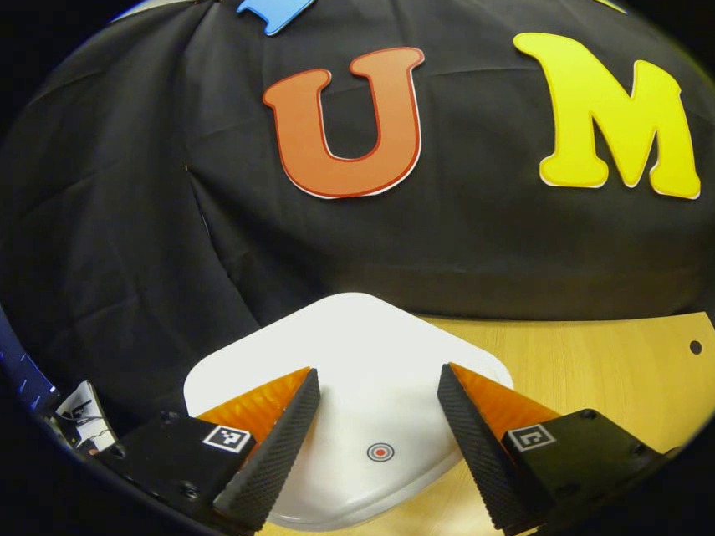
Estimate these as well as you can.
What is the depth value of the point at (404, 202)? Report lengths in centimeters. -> Somewhere near 40.4 cm.
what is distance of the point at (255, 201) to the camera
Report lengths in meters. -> It's roughly 0.516 m from the lens.
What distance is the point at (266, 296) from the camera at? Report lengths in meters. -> The depth is 0.669 m.
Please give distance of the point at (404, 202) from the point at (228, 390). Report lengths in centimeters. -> Estimated: 36.8 cm.
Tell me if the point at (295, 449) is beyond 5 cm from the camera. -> yes
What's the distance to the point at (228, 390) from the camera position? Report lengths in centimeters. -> Estimated at 16.0 cm.
